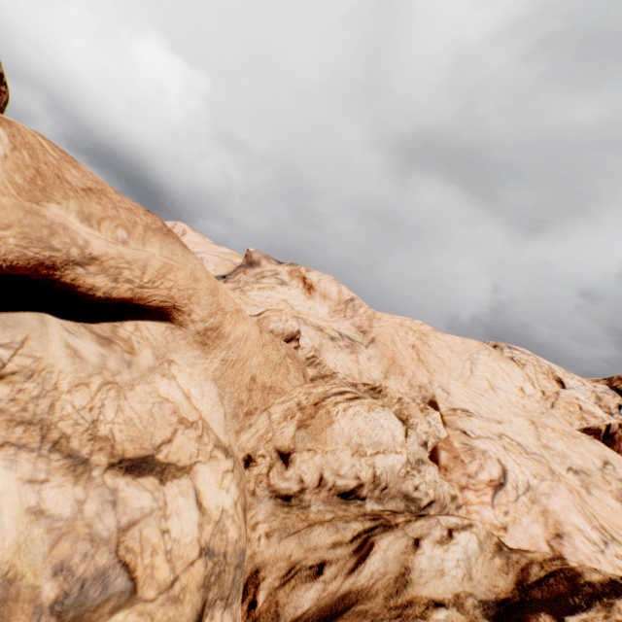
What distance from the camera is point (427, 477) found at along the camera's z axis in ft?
32.4

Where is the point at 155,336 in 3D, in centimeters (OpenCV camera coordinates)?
(-427, 71, 852)

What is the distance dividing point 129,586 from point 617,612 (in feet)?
24.5

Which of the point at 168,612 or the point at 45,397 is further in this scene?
the point at 45,397

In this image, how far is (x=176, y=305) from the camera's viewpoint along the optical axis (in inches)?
344

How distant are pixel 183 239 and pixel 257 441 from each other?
42280 millimetres

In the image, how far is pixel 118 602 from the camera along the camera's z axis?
16.0 feet

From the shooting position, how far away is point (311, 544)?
298 inches

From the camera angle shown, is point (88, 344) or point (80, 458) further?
point (88, 344)

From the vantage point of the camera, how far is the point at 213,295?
9695 mm

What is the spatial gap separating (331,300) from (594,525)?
23730 mm

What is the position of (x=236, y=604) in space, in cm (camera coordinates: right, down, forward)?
(-162, 642, 679)

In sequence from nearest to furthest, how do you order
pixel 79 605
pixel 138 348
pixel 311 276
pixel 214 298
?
pixel 79 605 → pixel 138 348 → pixel 214 298 → pixel 311 276

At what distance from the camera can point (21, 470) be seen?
477 centimetres

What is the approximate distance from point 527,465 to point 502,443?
51.0 inches

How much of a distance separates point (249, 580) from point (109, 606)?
3541 millimetres

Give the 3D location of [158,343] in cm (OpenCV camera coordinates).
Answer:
(-416, 89, 852)

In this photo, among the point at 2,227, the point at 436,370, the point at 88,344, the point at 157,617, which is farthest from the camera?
the point at 436,370

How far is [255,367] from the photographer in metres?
10.6

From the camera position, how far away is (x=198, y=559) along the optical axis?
604 centimetres

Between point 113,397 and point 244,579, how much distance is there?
5317 millimetres

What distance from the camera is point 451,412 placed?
1803cm

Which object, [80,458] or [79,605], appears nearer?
[79,605]
